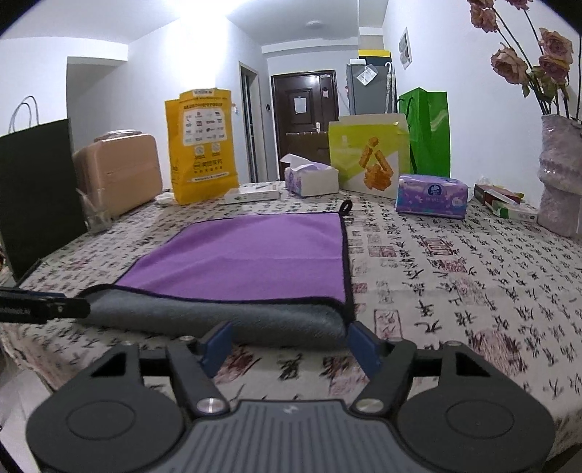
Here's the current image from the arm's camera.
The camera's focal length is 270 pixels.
In terms of distance from the camera, by what margin does the point at 334,223 exceed the point at 430,241 (cm)? Answer in JSON. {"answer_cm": 7.1}
In terms of distance from the camera, by what margin does the point at 134,242 exceed the point at 414,391 (cm)? Answer in JSON. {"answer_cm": 31.3}
In terms of distance from the camera, by what margin does the point at 84,104 exceed the point at 358,270 (cm)? Answer in JSON. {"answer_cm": 233.9}
What's the z-distance of the point at 180,230 from the camera (cm)? Answer in JSON. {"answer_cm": 47.5}
If you measured straight from the point at 180,230 to the point at 84,104 with a ruler, what would you get (cm)? Answer in JSON. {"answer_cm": 430.4}
